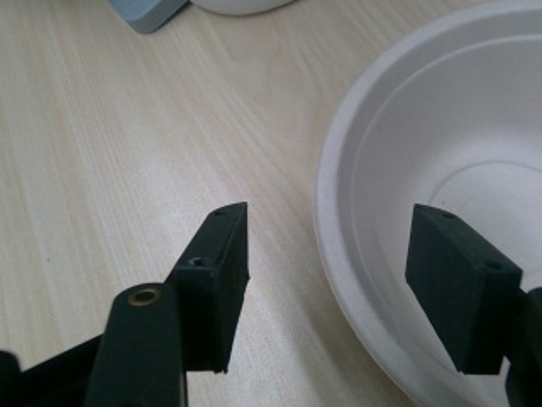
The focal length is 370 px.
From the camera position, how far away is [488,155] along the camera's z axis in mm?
141

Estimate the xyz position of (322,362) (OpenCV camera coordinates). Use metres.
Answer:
(0.019, 0.057, 0.131)

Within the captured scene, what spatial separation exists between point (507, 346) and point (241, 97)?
148mm

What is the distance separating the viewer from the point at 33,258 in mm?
173

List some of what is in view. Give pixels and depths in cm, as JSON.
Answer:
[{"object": "bowl", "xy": [527, 170], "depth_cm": 13.7}]

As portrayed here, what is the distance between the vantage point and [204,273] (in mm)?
69

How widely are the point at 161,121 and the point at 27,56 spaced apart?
4.14 inches

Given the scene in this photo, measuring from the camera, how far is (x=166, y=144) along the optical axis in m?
0.178

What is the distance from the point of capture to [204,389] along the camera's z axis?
0.451 feet

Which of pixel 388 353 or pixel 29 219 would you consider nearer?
pixel 388 353

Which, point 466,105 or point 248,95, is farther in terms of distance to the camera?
point 248,95

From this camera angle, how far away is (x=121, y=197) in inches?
6.85

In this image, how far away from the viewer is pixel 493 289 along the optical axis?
0.213 ft

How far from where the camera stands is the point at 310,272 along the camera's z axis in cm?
14.3

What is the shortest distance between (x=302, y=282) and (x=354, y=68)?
3.98 inches

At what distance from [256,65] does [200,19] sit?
0.048 meters

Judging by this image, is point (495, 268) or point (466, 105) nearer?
point (495, 268)

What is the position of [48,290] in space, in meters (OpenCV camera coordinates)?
(-0.097, 0.038, 0.166)
